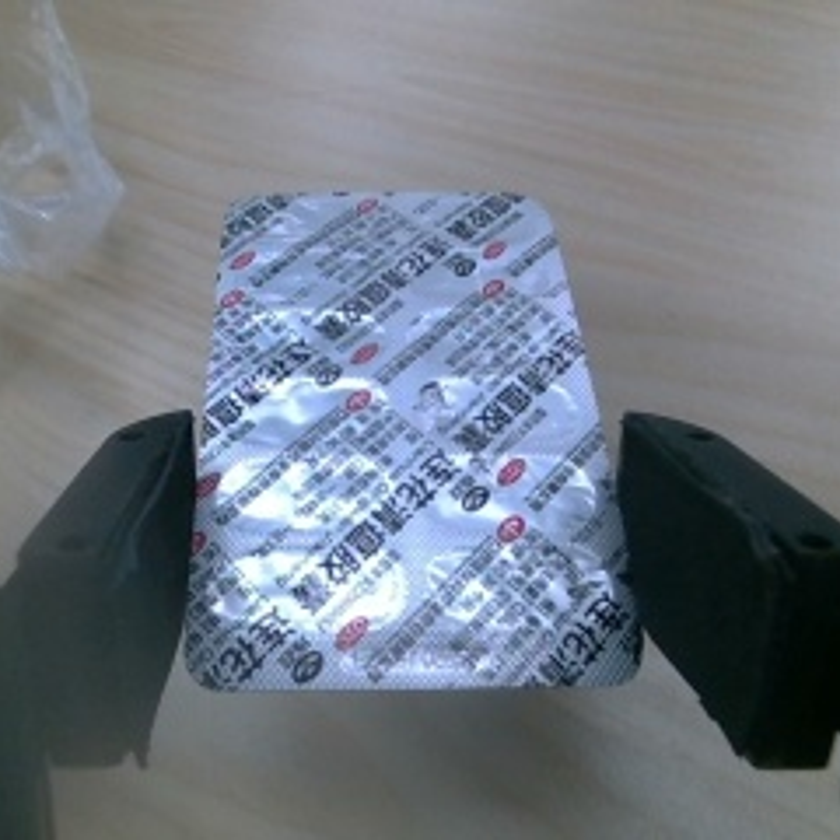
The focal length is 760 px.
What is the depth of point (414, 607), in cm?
8.2
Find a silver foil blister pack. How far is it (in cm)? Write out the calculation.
Pixel: (407, 561)
Edge pixels: (201, 441), (603, 441)
Apparent span = 603 − 201 = 402 px
Actual span ≈ 4.9 cm
Depth = focal length × actual span / apparent span = 760 × 4.9 / 402 = 9.3 cm
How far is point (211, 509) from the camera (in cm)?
8.8
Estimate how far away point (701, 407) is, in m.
0.164
